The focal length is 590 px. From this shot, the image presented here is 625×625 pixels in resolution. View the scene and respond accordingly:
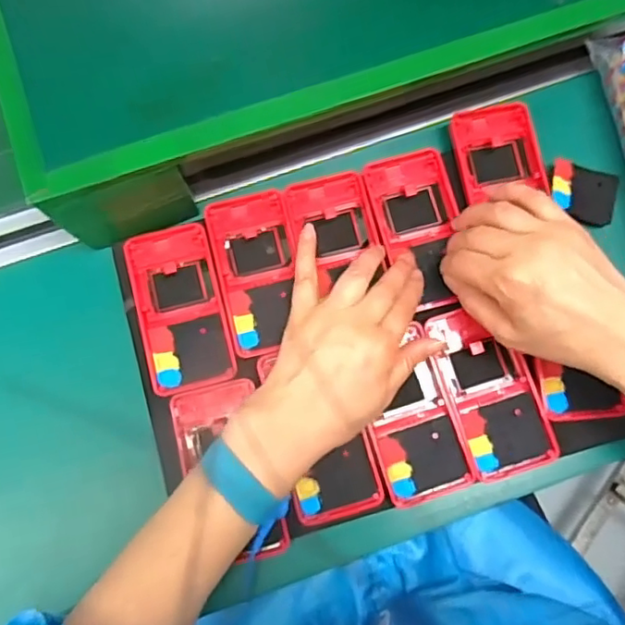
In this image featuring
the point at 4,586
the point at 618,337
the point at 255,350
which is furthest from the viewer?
the point at 4,586

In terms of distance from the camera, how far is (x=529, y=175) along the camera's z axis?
1.525 feet

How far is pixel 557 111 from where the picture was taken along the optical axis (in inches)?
19.64

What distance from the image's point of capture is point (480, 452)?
0.416 metres

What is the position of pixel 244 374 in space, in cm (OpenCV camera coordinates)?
(-5.0, 4.6, 43.1)

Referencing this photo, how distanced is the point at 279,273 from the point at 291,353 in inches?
3.25

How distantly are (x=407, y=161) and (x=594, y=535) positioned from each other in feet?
3.054

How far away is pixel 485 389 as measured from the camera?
43.8cm

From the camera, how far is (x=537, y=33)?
0.406m

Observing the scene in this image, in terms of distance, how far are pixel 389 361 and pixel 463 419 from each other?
0.081 m

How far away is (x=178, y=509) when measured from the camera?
1.197 ft

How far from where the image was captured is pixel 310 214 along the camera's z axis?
1.492ft

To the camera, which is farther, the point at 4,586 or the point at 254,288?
the point at 4,586

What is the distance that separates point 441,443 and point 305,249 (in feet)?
0.554

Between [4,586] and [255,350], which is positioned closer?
[255,350]

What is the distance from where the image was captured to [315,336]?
38.3cm

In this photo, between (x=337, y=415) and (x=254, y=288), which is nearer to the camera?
(x=337, y=415)

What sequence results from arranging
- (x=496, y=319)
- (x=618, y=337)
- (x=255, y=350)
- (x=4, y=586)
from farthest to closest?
(x=4, y=586)
(x=255, y=350)
(x=496, y=319)
(x=618, y=337)

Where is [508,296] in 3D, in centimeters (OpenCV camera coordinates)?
(12.2, -1.0, 36.6)

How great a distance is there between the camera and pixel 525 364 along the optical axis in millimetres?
425

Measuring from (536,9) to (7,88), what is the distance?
356 millimetres

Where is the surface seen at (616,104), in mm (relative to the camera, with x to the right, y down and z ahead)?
(247, -169, 476)

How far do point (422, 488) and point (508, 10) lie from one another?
0.334 metres
